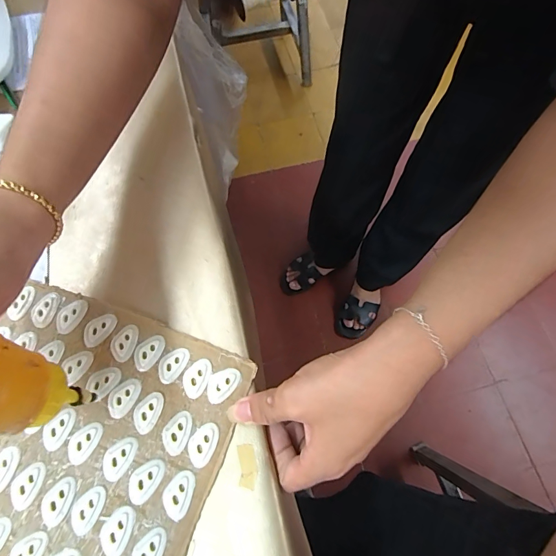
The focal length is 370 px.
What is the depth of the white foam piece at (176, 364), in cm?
25.6
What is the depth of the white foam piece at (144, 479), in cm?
22.8
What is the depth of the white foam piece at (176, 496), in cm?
22.7
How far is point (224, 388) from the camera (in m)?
0.250
